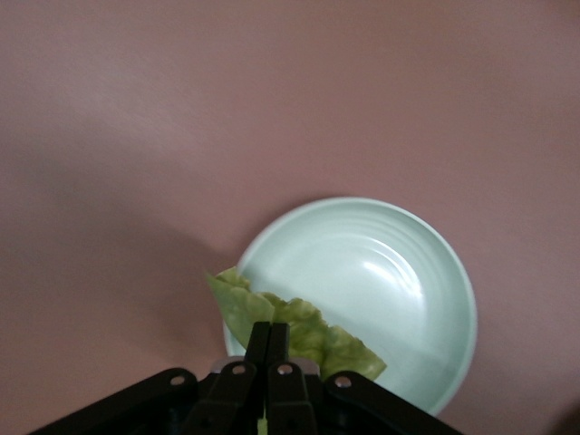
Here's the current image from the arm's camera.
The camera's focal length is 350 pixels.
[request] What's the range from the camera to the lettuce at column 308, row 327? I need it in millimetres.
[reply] 165 mm.
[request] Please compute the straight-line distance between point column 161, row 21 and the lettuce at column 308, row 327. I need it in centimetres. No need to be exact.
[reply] 28 cm.
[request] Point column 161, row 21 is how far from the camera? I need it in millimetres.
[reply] 297 mm.
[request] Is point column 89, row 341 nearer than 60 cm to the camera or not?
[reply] Yes.
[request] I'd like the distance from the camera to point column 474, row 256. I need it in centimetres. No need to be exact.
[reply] 30 cm.
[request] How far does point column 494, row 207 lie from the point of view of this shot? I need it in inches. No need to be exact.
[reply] 12 in.
